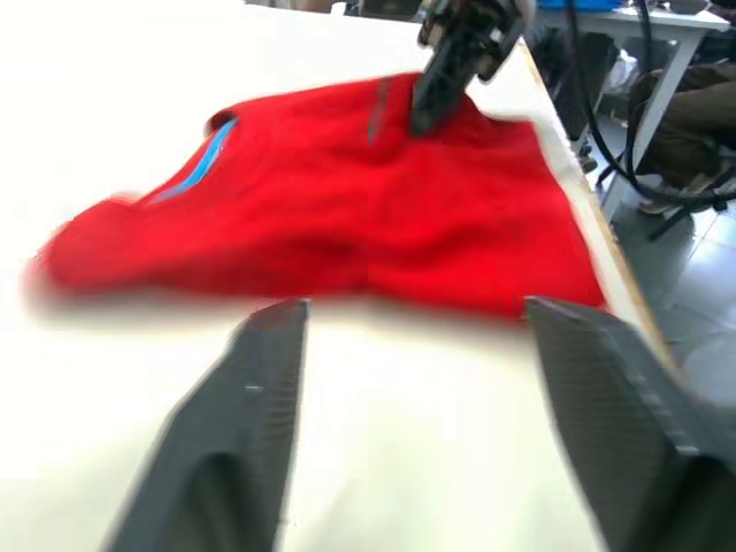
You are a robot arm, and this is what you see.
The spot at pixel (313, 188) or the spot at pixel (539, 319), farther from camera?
The spot at pixel (313, 188)
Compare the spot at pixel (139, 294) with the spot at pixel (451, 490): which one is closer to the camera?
The spot at pixel (451, 490)
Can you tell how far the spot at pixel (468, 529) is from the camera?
4.7 inches
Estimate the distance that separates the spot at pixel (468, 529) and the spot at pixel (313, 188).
6.7 inches
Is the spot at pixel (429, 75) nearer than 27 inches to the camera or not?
Yep
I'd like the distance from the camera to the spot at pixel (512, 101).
15.6 inches
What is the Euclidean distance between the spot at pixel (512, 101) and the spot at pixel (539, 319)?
14.0 inches
